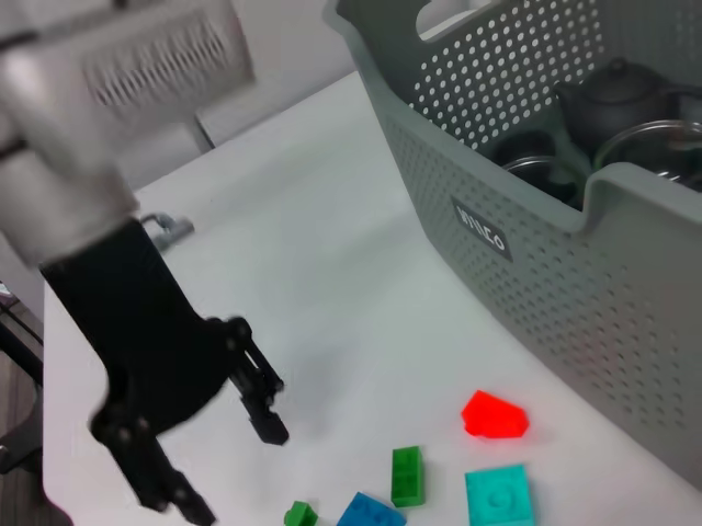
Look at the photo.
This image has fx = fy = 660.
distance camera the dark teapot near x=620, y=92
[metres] 0.500 metres or so.
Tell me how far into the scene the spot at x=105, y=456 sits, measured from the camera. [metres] That's 0.486 metres.
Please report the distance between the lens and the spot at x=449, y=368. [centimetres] Its depth is about 42.4 centimetres.
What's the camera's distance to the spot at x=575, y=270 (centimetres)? It's roughly 28.7 centimetres from the lens.
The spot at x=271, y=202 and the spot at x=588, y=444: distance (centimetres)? Estimated: 39.9 centimetres.
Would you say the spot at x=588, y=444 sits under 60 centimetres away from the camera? Yes
